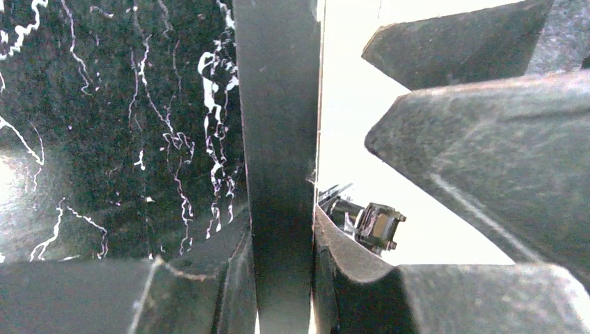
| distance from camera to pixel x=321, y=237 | 9.6 cm |
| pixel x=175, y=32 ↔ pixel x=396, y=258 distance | 45.2 cm |
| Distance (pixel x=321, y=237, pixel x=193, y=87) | 20.3 cm |
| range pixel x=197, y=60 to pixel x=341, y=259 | 22.5 cm |
